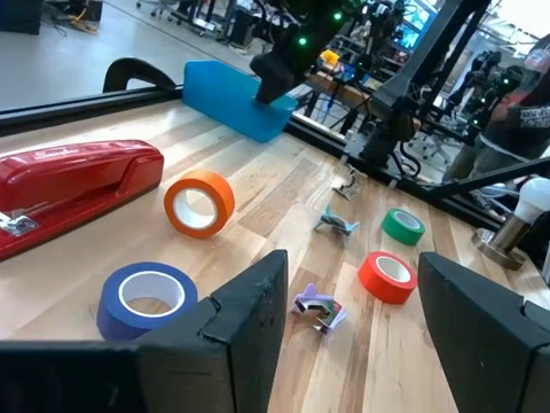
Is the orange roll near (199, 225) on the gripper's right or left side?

For the orange roll near (199, 225), it's left.

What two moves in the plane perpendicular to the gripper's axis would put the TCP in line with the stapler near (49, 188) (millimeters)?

Go 210 mm left and 22 mm down.

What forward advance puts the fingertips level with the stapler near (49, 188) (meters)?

About 0.161 m, forward only.

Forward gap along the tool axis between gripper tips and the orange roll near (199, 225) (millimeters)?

Approx. 238 mm.

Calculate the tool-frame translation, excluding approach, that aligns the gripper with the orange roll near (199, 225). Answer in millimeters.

Go 129 mm left and 82 mm down.

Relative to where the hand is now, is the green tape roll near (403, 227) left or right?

Right.

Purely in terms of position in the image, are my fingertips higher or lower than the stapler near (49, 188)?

The fingertips are lower in the image.

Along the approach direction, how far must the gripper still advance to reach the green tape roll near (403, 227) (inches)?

Still 16.0 in.

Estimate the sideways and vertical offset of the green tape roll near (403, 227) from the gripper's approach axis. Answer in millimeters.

You'd move 109 mm right and 154 mm down.

